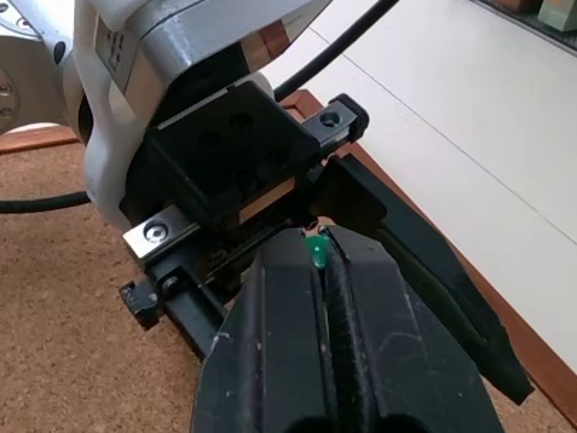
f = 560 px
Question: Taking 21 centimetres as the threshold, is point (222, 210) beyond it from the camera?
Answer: no

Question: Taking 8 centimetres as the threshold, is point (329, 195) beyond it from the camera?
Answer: yes

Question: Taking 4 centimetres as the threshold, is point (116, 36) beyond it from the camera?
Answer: yes

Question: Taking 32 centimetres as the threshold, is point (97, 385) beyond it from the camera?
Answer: no

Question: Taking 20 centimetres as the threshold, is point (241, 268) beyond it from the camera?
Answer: no

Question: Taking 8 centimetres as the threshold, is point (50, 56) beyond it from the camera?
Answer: yes

